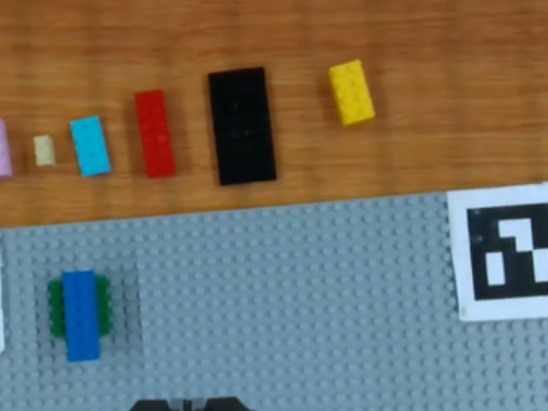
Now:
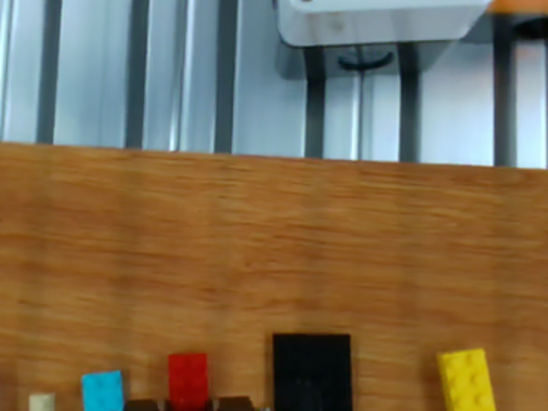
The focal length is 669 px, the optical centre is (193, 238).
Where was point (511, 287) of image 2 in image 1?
[380, 17]
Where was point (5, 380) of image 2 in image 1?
[14, 134]
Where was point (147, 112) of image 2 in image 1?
out of view
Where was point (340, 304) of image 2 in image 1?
[255, 47]
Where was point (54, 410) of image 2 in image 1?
[53, 147]
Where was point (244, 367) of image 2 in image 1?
[190, 103]
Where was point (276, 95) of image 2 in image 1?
out of view
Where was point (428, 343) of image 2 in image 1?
[322, 66]
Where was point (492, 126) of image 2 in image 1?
out of view
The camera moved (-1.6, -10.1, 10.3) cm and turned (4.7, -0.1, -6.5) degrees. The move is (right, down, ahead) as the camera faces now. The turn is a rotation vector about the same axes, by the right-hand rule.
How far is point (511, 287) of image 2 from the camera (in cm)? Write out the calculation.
Same point in image 1: (380, 17)
Lens distortion: small
Corrected for the turn = (380, 17) rotated by (-4.7, 0.1, 6.5) degrees = (397, 98)
Shift in y = 98 - 287 = -189 px
Pixels from centre = 98 - 238 = -140 px
Depth = (focal length * move down - pixels from centre * move ahead) / shift = (669 * (-10.1) - (-140) * 10.3) / (-189) = (-6756.9 - (-1442)) / (-189) = -5314.9 / (-189) = 28.1 cm
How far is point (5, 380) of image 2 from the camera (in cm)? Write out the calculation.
Same point in image 1: (14, 134)
Lens distortion: small
Corrected for the turn = (14, 134) rotated by (-4.7, 0.1, 6.5) degrees = (27, 170)
Shift in y = 170 - 380 = -210 px
Pixels from centre = 170 - 238 = -68 px
Depth = (focal length * move down - pixels from centre * move ahead) / shift = (669 * (-10.1) - (-68) * 10.3) / (-210) = (-6756.9 - (-700.4)) / (-210) = -6056.5 / (-210) = 28.8 cm
